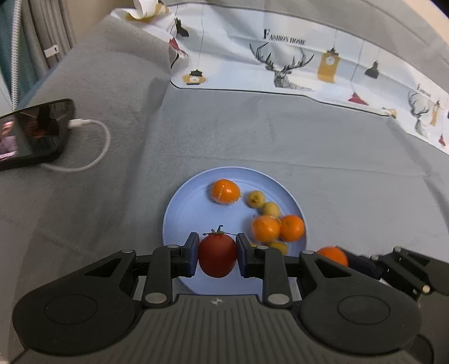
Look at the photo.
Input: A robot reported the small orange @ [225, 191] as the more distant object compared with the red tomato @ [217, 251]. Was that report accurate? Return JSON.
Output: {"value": "yes"}
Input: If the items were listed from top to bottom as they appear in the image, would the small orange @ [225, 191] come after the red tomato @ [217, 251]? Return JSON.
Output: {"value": "no"}
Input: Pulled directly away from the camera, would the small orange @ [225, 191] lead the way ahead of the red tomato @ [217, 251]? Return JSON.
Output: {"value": "yes"}
